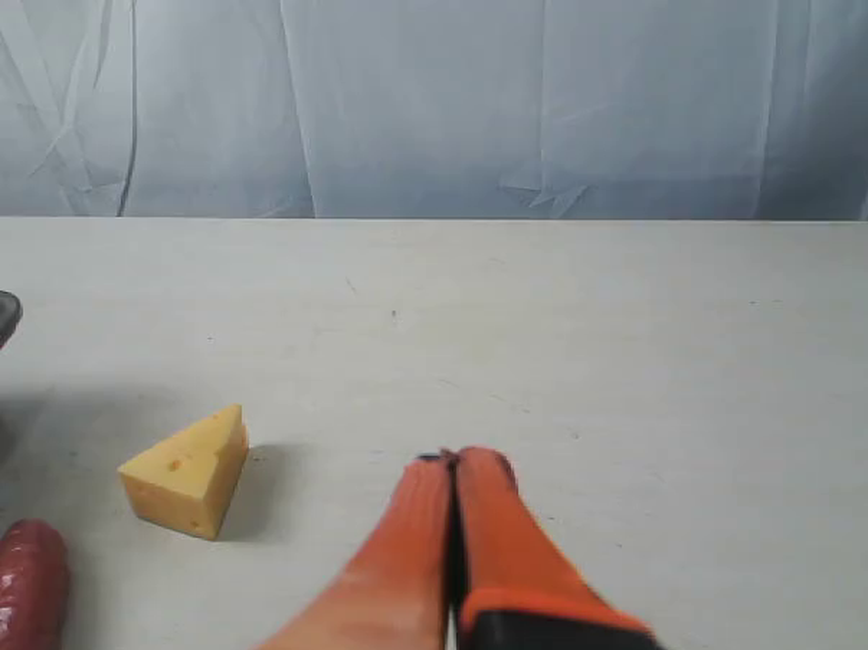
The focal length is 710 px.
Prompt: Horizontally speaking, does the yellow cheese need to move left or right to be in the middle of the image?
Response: Right.

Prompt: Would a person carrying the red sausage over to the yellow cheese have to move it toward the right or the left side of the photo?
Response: Right.

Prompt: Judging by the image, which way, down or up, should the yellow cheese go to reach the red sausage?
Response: Down.

